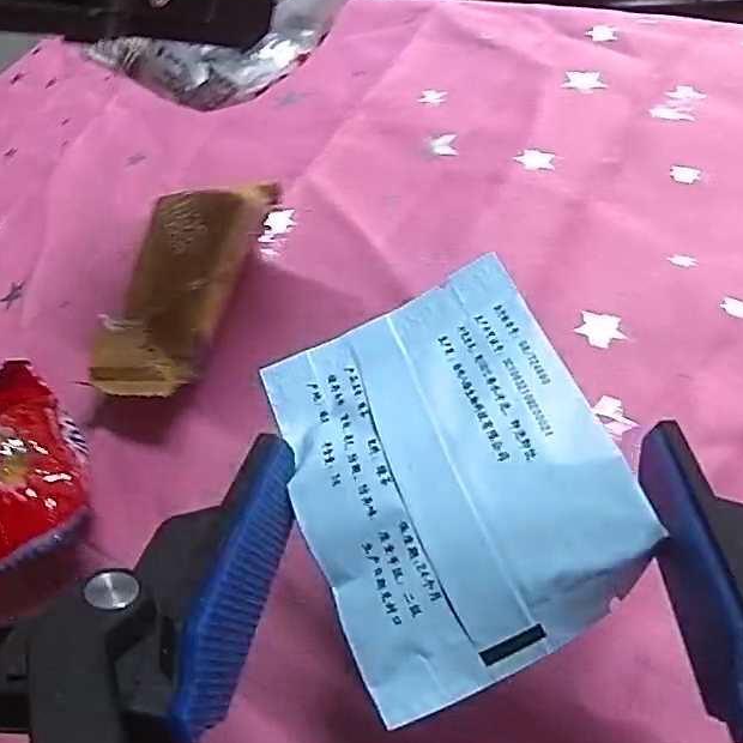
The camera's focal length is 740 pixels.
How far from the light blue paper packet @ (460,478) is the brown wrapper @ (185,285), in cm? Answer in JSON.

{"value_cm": 12.8}

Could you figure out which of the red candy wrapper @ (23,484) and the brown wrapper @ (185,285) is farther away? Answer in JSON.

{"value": "brown wrapper"}

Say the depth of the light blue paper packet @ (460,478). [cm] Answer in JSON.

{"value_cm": 10.8}

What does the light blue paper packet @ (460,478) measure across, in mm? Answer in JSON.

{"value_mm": 48}

